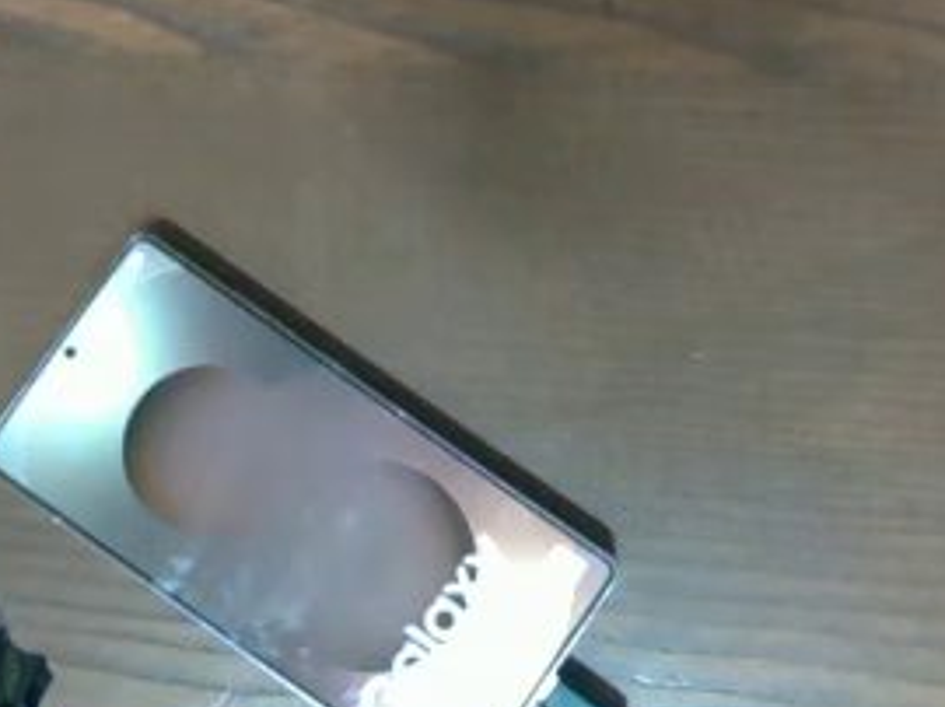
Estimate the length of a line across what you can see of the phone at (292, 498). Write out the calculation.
Physical span ≈ 16.3 cm
Edges: (65, 334), (550, 684)
Apparent span = √((550 - 65)² + (684 - 334)²) = 598 px
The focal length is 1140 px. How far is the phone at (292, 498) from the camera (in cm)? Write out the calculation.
Distance = focal length · physical span / apparent span = 1140 · 16.3 / 598 = 31.1 cm
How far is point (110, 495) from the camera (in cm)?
30.8
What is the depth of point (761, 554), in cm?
32.1
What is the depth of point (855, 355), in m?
0.328
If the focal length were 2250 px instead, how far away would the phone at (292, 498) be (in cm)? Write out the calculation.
Distance = focal length · physical span / apparent span = 2250 · 16.3 / 598 = 61.3 cm
